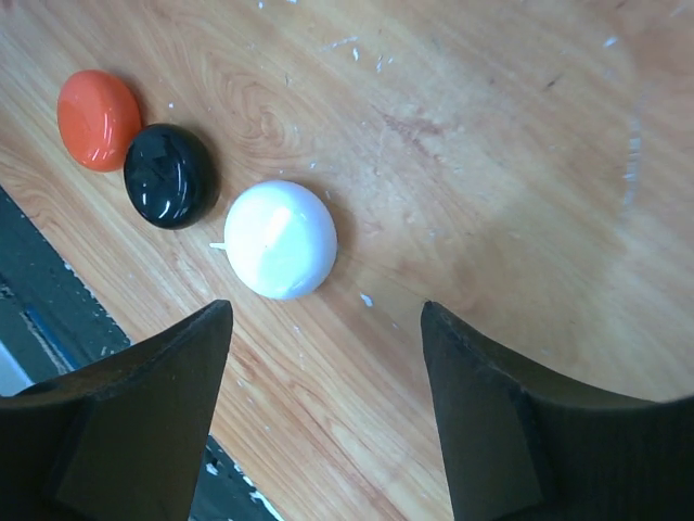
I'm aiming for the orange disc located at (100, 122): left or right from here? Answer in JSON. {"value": "left"}
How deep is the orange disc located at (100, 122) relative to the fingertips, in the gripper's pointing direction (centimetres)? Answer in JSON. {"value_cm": 9.7}
